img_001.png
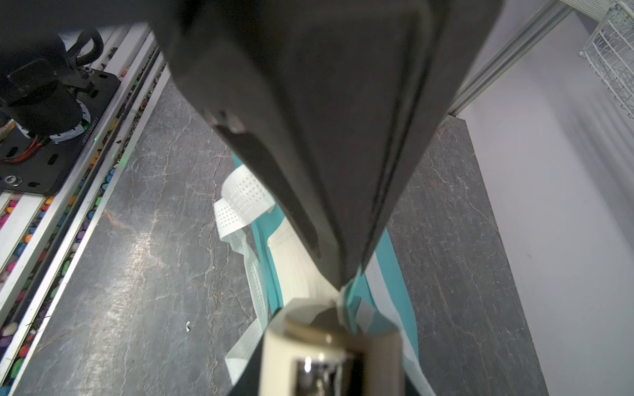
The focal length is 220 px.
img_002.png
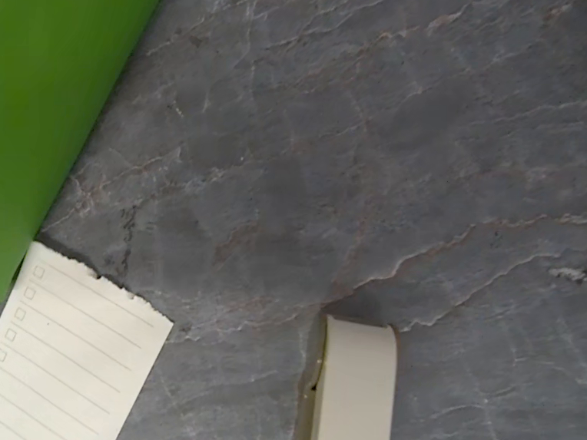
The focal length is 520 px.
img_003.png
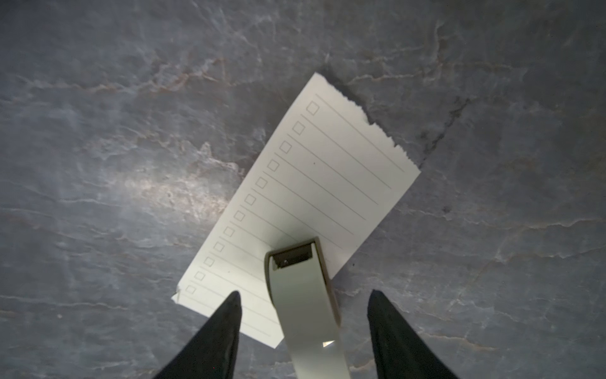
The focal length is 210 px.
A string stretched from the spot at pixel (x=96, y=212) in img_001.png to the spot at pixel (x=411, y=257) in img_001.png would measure forty-seven centimetres.
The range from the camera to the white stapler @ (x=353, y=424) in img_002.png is eighteen centimetres.
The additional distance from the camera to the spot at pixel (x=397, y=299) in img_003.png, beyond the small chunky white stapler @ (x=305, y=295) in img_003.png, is four centimetres.
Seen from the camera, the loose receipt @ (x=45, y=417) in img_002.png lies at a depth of twenty centimetres.
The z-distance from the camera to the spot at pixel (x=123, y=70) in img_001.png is thirty-seven centimetres.
